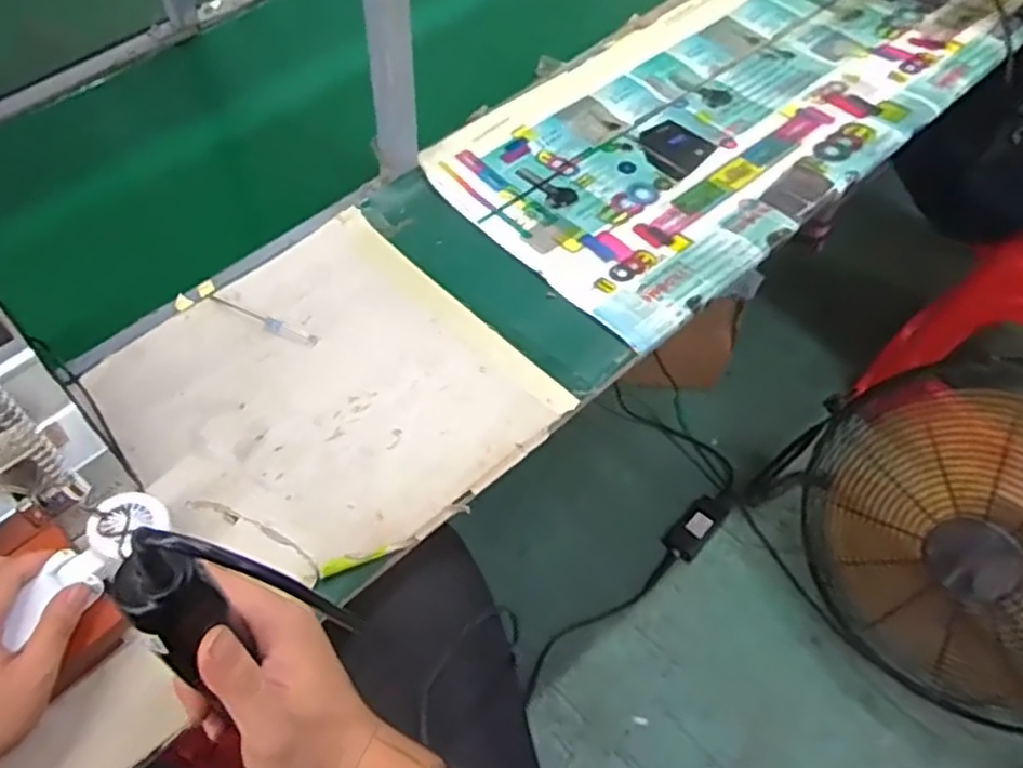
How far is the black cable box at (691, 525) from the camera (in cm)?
137.3
